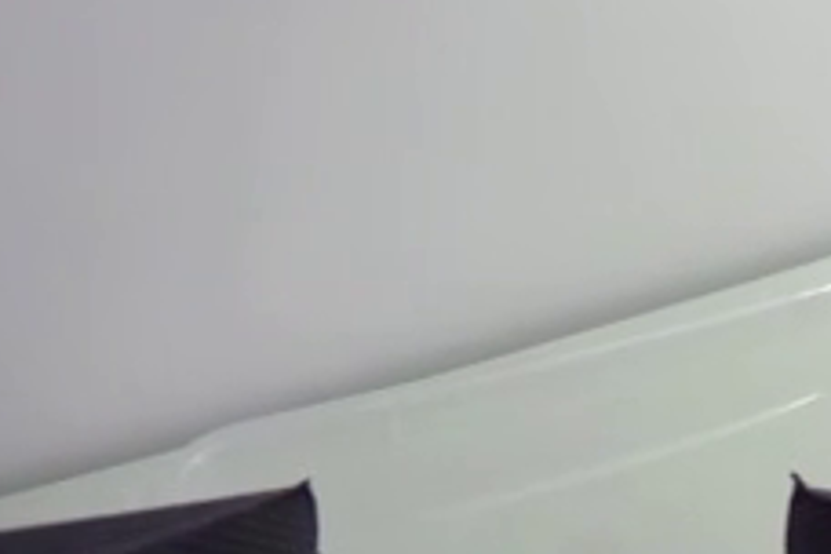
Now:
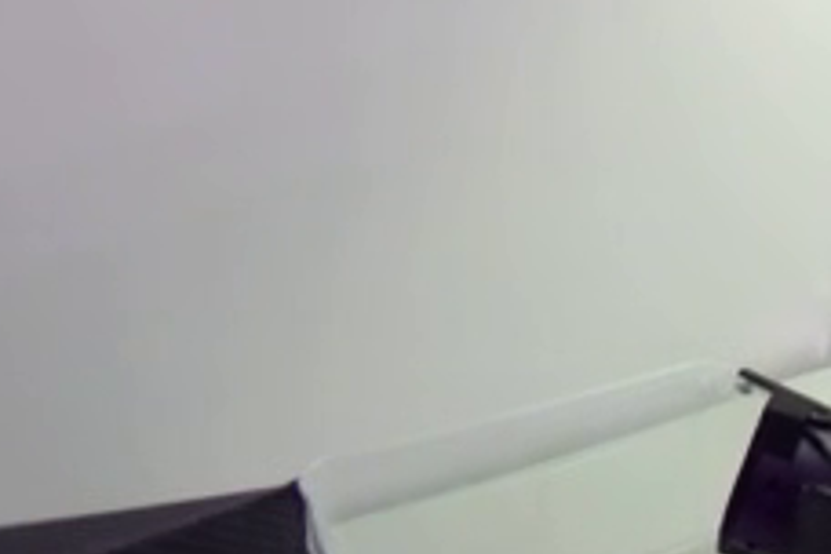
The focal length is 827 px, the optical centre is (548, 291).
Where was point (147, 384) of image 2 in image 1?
[13, 233]
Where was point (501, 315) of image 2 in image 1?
[546, 126]
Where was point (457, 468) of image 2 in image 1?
[492, 456]
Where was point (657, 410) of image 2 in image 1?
out of view
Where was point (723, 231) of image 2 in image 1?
out of view
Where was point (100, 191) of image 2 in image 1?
out of view
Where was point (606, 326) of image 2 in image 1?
[691, 150]
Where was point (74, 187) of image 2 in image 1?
out of view
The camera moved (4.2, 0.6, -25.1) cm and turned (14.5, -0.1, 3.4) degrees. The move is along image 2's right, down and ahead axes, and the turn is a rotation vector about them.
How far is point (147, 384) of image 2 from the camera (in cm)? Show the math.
Match in image 1: (13, 233)
Lens distortion: too large to triangulate
Estimated depth ~ 63.5 cm
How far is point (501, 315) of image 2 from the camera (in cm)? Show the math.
Match in image 1: (546, 126)
Lens distortion: small
With the camera's turn undone = (546, 126) rotated by (-14.5, 0.1, -3.4) degrees = (544, 338)
Disparity in x = 544 - 501 = 43 px
Pixels from centre = 544 - 548 = -4 px
Depth = (focal length * move right - pixels from centre * move ahead) / disparity = (827 * 4.2 - (-4) * (-25.1)) / 43 = (3473.4 - 100.4) / 43 = 3373 / 43 = 78.4 cm
